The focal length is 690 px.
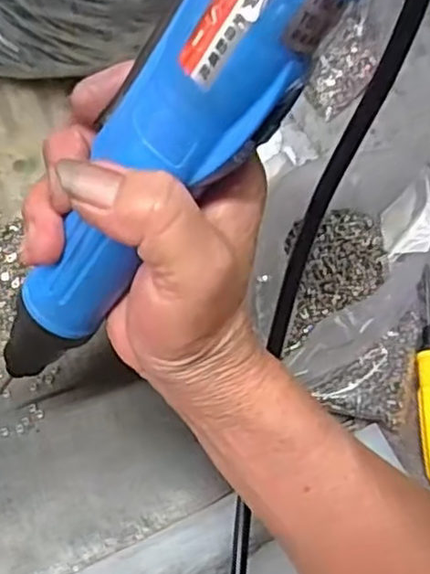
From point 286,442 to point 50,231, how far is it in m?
0.113

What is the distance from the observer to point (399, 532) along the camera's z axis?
251 mm

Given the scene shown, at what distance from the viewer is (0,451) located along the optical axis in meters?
0.341

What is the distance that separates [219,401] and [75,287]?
0.217 ft

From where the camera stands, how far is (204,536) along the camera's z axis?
0.318 metres

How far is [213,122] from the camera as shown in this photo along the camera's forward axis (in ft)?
0.657

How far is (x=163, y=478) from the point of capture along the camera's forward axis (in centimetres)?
34.0

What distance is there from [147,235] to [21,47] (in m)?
0.230

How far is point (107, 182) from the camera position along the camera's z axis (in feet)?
0.676

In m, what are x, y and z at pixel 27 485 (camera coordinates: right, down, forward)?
(-0.095, 0.102, 0.334)

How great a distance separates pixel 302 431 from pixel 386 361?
0.395 feet

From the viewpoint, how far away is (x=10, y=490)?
1.092 ft

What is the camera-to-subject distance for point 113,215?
0.204m

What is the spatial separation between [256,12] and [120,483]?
0.236m

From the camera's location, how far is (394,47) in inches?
9.36

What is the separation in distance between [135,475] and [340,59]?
0.271 m

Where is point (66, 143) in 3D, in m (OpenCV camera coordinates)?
(-0.050, -0.046, 0.236)

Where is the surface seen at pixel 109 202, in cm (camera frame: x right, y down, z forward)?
(-3.1, -2.3, 20.5)
